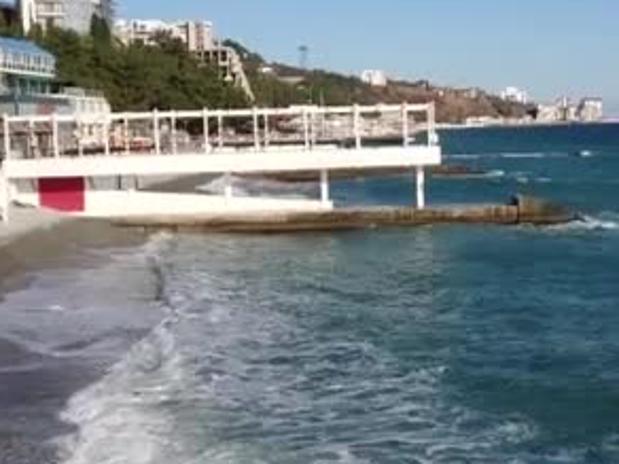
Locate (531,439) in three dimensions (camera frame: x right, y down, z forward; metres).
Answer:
(2.67, 2.51, 13.04)

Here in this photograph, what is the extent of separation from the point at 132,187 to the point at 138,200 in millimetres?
10728

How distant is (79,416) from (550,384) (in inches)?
261

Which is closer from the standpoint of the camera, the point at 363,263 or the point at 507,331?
the point at 507,331

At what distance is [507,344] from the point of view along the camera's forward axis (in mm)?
19075

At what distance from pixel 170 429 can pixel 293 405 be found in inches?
76.9

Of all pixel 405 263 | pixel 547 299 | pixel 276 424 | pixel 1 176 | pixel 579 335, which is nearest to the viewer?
pixel 276 424

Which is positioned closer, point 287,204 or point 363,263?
point 363,263

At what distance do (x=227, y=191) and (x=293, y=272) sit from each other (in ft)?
48.2

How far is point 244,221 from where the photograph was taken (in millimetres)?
41883

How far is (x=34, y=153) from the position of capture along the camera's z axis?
50.7 metres

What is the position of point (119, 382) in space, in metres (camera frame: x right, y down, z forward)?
(-2.73, 2.18, 16.12)

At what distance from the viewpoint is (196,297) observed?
83.4ft

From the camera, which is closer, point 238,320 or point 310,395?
point 310,395

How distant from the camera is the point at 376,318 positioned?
22.4 m

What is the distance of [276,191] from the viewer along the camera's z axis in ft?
214

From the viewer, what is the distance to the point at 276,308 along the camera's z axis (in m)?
23.8

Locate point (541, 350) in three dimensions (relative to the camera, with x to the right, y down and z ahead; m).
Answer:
(3.94, 2.02, 18.29)

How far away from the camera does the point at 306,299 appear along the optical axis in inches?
984

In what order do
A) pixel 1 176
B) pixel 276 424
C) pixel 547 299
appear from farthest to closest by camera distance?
1. pixel 1 176
2. pixel 547 299
3. pixel 276 424

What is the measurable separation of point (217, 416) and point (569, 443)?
457 centimetres

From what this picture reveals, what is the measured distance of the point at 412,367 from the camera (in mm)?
17351

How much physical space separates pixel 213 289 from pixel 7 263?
6.58m
